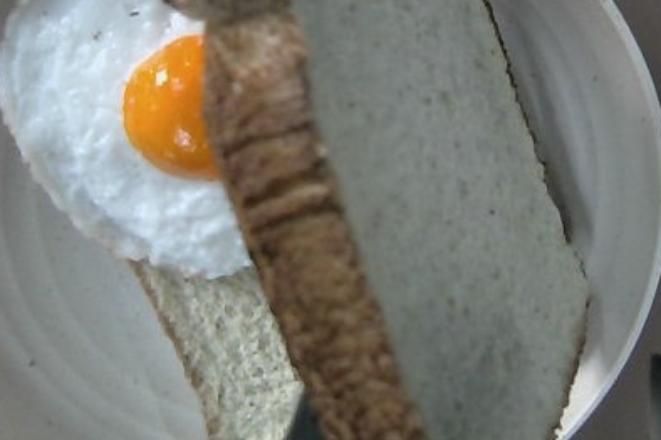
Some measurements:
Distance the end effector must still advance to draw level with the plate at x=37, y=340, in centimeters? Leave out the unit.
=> 4.9
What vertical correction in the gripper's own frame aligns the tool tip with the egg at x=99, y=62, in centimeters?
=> up by 6.7
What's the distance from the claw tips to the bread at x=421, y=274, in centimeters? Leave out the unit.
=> 5.2
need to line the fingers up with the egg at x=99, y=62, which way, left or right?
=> left
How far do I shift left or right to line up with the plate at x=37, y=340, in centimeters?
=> left by 12.1
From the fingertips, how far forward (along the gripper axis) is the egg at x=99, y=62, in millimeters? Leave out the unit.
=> 29
